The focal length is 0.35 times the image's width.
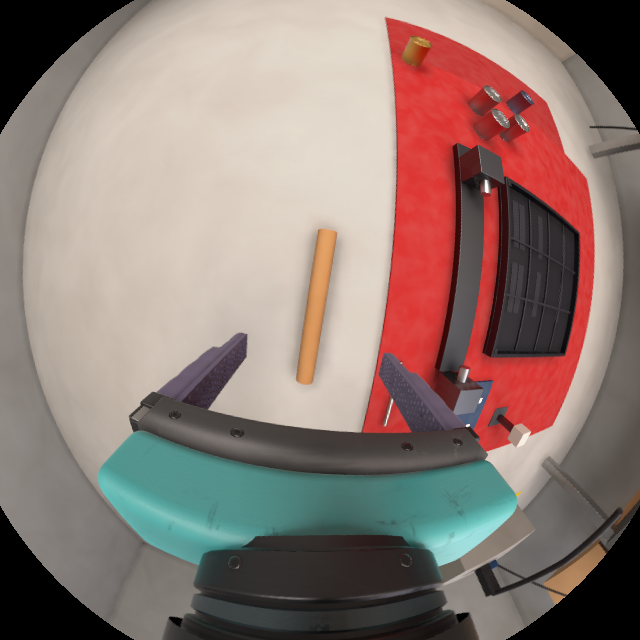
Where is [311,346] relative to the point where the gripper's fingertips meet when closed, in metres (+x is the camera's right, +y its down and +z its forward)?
(-0.011, 0.017, 0.212)

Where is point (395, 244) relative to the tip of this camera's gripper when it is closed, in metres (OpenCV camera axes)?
(0.153, -0.182, 0.199)

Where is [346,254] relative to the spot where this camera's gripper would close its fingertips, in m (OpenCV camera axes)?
(0.056, -0.160, 0.212)

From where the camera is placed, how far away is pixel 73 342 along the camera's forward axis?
438mm

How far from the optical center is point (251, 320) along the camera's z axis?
440 mm

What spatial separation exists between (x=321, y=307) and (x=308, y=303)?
2.5 cm

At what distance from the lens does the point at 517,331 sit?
44.2 cm

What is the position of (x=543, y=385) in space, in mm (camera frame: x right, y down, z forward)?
(840, 246, 509)

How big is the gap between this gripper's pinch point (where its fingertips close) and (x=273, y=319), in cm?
25.4

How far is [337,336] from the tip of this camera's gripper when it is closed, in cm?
24.9

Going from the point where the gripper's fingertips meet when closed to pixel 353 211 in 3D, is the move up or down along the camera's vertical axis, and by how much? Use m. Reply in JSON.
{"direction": "up", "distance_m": 0.246}

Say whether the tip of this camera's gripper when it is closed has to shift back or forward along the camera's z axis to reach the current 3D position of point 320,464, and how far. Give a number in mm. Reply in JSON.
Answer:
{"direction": "back", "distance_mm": 150}

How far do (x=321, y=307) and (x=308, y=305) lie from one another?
2.4 centimetres

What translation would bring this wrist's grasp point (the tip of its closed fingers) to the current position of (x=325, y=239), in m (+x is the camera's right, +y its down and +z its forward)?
(0.014, -0.175, 0.171)

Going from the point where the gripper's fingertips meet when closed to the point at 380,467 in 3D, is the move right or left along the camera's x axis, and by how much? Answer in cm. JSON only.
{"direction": "right", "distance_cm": 2.3}

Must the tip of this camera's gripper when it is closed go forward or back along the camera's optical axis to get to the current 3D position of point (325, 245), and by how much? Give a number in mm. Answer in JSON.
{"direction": "forward", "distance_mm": 173}

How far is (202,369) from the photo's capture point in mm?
117

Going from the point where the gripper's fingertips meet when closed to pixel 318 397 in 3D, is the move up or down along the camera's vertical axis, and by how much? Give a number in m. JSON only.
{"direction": "down", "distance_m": 0.141}

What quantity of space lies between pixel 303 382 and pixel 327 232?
290mm

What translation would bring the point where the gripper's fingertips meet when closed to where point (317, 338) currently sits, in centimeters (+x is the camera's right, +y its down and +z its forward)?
(0.0, 0.2, 21.4)
